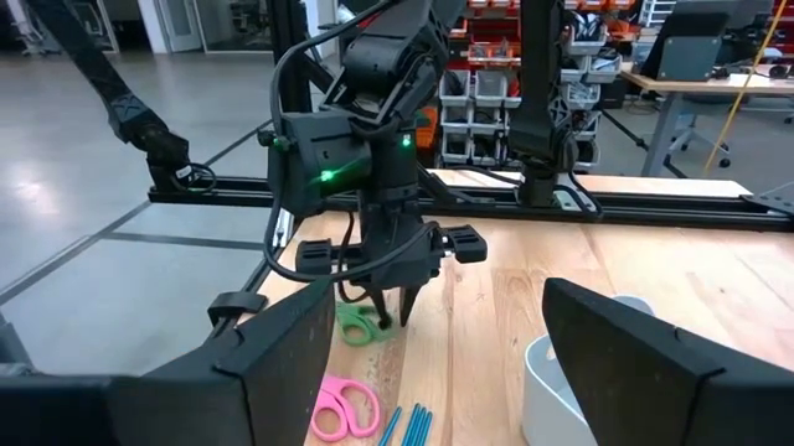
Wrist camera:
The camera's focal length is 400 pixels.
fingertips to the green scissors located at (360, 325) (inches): 12.8
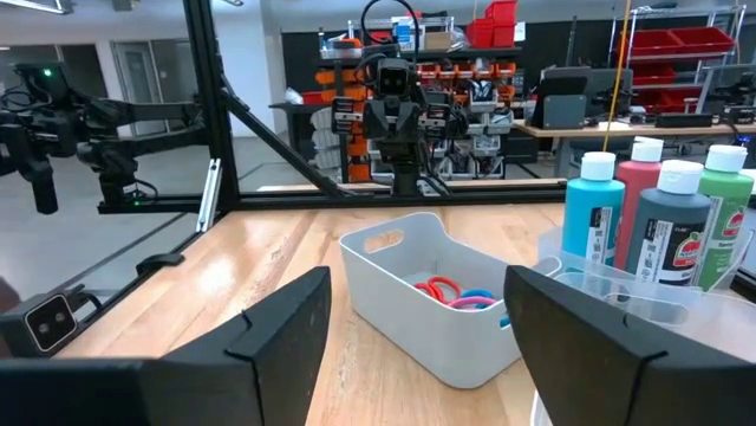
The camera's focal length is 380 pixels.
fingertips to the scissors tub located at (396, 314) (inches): 9.6
